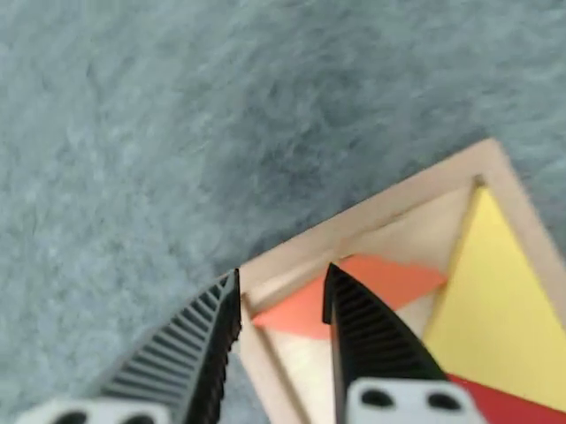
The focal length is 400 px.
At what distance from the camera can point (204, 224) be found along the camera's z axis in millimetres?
151

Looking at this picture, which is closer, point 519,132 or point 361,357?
point 361,357

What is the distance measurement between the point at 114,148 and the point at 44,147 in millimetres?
26

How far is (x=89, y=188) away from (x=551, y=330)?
17.6 cm

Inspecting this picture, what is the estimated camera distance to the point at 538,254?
13.7 centimetres

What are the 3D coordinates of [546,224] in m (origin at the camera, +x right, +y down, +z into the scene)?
(0.090, 0.006, 0.134)

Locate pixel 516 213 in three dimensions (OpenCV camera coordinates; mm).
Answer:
(80, 2, 134)

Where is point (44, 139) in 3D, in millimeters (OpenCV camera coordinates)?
(-85, -25, 149)

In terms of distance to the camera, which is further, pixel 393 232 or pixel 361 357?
pixel 393 232

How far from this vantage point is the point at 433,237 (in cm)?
14.0

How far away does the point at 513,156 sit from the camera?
0.130 metres

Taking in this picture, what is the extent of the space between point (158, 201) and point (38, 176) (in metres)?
0.046

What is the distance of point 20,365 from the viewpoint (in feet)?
0.574

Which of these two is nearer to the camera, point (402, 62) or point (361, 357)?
point (361, 357)

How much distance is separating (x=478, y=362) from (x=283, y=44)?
13.2cm

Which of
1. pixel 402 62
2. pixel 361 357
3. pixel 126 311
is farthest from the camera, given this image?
pixel 126 311

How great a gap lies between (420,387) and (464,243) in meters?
0.078

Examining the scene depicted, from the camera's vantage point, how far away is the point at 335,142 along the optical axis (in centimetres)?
13.5

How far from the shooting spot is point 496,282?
140 mm

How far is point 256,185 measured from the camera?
0.470ft

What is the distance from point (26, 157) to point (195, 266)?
75 millimetres

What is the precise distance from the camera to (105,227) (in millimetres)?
156

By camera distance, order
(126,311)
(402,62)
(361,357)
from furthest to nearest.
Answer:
1. (126,311)
2. (402,62)
3. (361,357)
